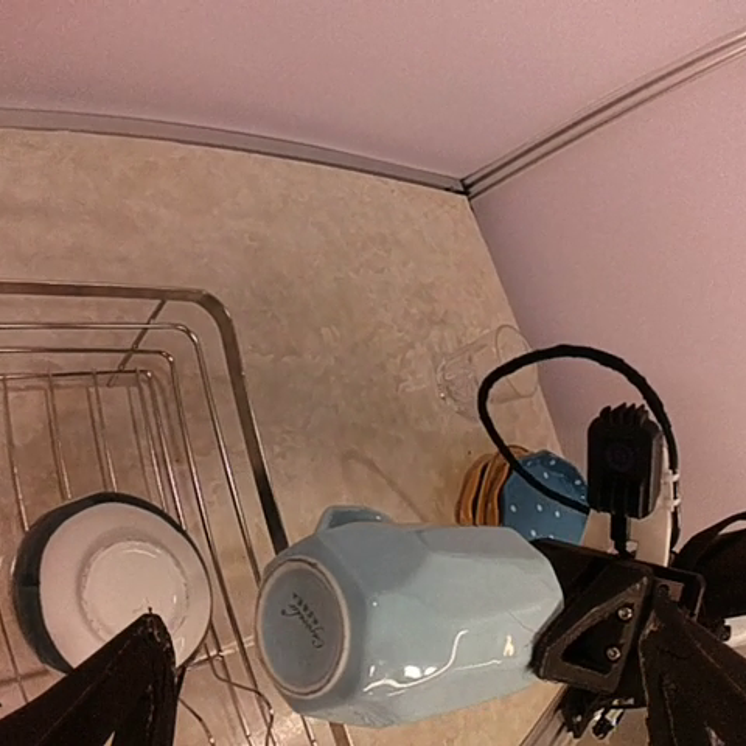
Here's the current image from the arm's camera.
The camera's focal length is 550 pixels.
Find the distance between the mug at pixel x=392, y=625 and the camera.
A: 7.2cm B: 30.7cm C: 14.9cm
C

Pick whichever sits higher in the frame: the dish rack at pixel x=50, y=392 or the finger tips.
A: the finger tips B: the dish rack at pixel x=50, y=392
B

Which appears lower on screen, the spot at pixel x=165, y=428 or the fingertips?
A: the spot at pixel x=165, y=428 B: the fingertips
B

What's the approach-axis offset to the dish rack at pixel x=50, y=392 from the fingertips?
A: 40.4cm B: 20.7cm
B

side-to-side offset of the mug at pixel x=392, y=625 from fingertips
Left: 0.3cm

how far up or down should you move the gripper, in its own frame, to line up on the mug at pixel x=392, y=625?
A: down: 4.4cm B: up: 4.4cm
A

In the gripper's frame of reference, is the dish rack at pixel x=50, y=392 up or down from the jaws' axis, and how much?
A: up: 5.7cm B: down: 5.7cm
B

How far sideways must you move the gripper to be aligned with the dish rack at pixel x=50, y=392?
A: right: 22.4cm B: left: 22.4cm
B

